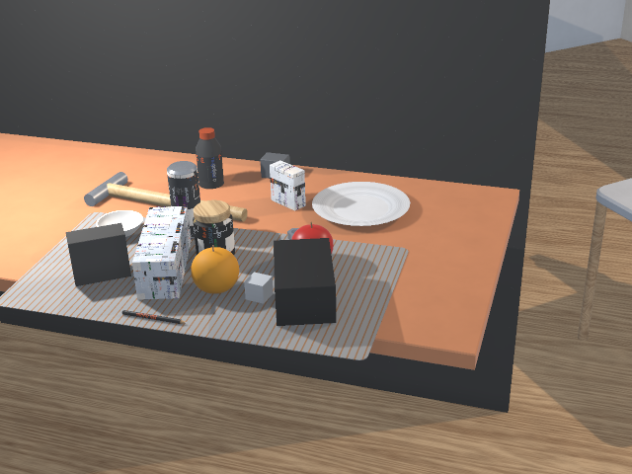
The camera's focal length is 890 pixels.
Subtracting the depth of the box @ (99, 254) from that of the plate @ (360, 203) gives 24 cm.
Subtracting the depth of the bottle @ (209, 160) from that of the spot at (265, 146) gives 33 cm.
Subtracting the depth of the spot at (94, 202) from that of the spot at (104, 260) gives -26 cm.
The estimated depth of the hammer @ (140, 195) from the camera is 172 cm.
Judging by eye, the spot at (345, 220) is 162 cm from the camera.
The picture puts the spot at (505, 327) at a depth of 212 cm.
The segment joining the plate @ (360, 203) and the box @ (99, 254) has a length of 51 cm.
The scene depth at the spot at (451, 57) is 184 cm.
